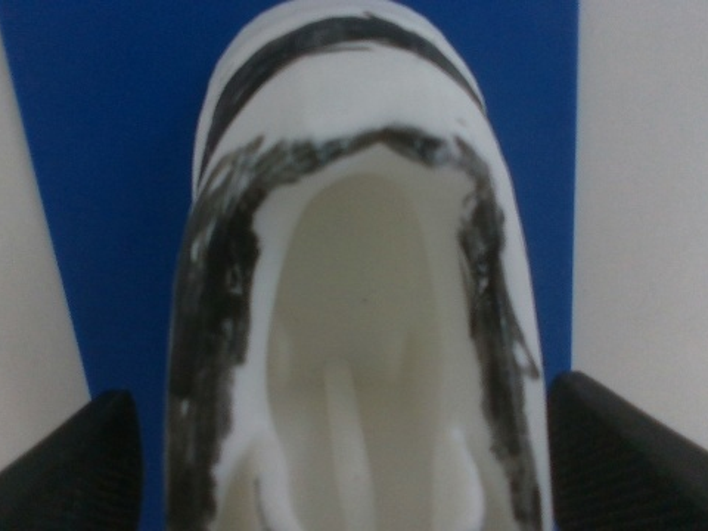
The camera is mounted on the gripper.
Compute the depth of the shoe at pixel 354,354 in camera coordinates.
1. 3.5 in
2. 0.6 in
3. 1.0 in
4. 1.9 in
1

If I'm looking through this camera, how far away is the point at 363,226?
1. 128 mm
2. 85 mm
2

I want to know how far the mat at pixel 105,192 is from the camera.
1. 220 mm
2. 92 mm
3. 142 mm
3

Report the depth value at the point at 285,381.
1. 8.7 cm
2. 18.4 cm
1

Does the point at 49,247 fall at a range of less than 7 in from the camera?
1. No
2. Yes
2

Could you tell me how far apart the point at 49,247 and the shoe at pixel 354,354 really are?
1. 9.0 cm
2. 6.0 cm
1

